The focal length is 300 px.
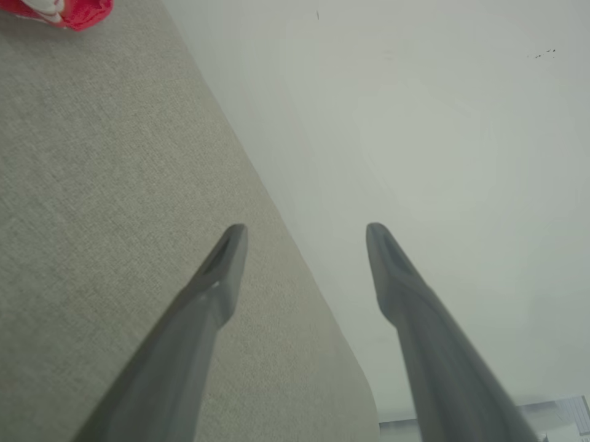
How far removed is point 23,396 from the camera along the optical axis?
13.9 centimetres

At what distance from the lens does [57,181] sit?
6.91 inches

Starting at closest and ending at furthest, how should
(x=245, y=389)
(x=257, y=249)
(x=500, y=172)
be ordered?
(x=245, y=389)
(x=257, y=249)
(x=500, y=172)

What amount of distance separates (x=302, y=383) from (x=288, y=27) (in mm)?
558

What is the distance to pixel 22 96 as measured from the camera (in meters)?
0.169

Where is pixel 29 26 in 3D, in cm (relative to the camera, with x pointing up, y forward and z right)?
(12.0, 18.3, -16.4)

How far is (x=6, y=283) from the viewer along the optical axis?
143 mm

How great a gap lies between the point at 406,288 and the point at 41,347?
173 mm

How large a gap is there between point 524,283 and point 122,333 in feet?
2.985

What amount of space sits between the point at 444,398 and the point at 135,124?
0.266m

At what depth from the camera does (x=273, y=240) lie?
416mm

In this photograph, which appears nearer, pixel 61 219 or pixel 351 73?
pixel 61 219

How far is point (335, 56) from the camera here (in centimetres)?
52.9

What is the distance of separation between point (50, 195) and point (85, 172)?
2.8cm

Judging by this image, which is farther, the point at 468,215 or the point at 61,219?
the point at 468,215

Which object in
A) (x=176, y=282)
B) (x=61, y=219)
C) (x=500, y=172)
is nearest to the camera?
(x=61, y=219)

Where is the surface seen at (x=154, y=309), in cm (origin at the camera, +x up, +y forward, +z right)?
(-6.0, 21.0, -9.4)

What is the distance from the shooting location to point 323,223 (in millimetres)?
722

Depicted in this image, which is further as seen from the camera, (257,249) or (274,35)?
(274,35)

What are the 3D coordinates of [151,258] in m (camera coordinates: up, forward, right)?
(-0.026, 0.219, -0.101)

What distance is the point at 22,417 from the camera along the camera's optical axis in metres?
0.136

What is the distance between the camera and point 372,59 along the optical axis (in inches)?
20.60

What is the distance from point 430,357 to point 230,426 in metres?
0.237
